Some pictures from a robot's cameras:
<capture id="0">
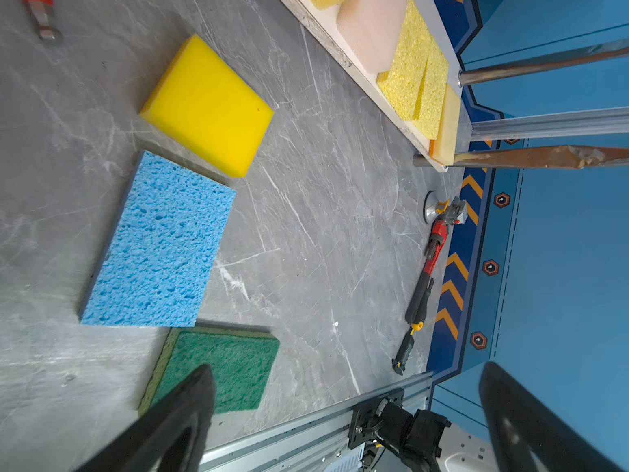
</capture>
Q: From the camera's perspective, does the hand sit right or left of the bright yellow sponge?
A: left
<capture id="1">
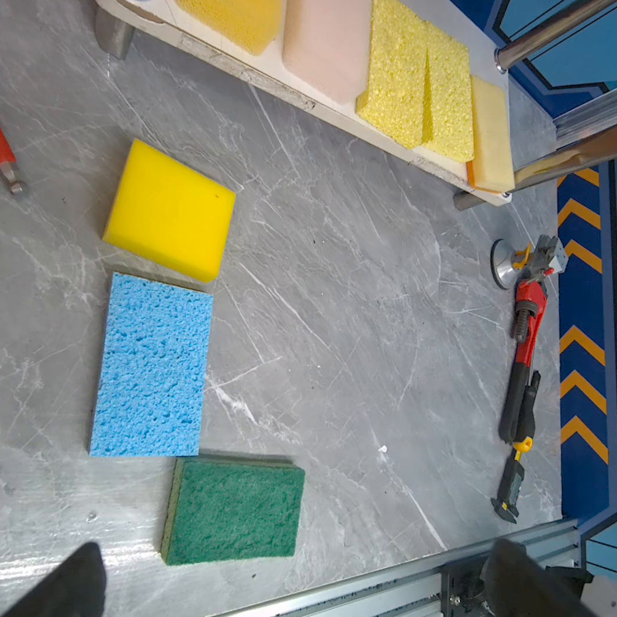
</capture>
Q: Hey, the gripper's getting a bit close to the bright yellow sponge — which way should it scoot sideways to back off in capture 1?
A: left
